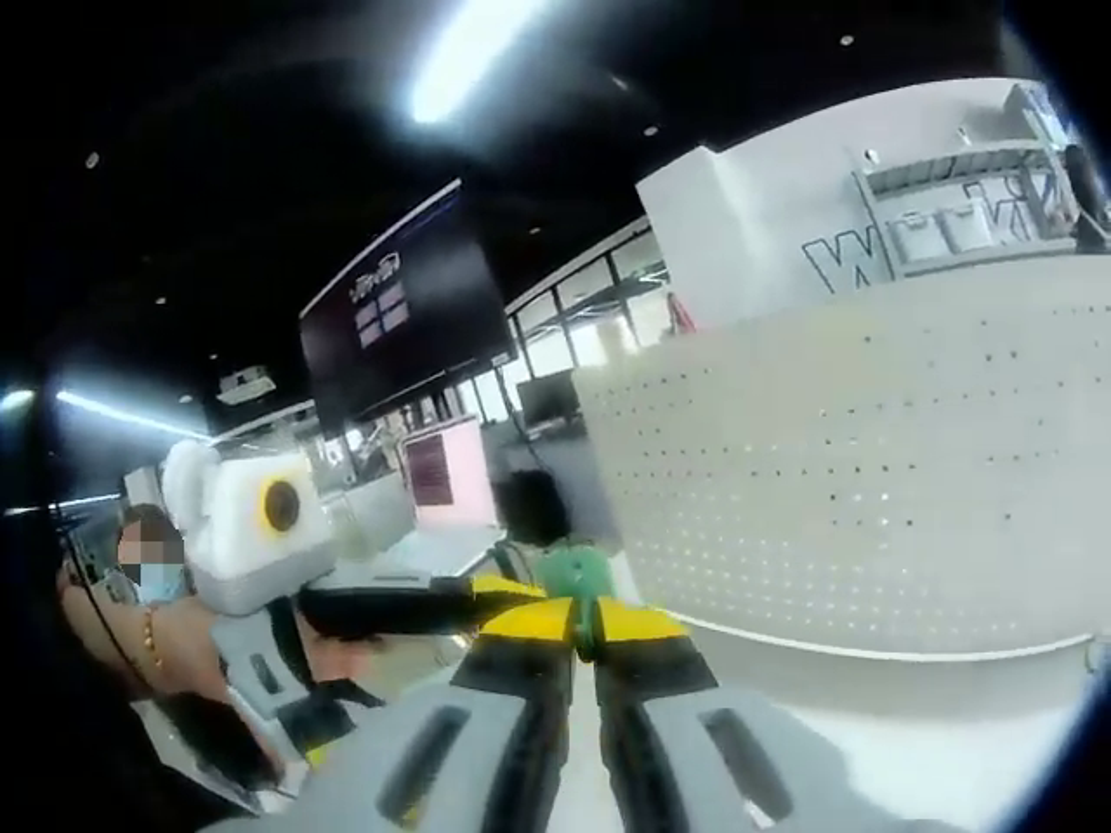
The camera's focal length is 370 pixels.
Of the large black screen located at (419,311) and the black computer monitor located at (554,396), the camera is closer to the large black screen.
